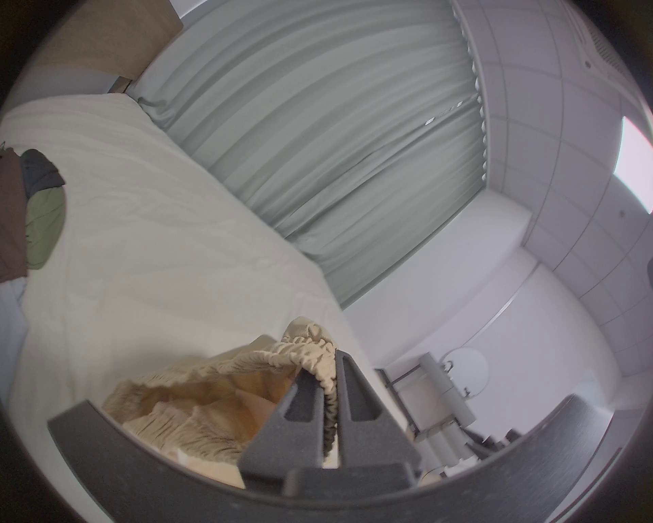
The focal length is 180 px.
depth from camera for the surface at (209, 295)
Use m. 0.38
Estimate the camera's range to the surface at (276, 167). Use m. 1.03
Where along the depth axis is the surface at (392, 294), counting from the camera? Use m. 1.99
What's the depth to the surface at (405, 106)? Use m. 1.00
The surface at (428, 154) — depth? Use m. 1.29
What distance is the surface at (417, 258) from the camera at? Use m. 2.01
What's the depth of the surface at (429, 404) in this frame? Use m. 1.63
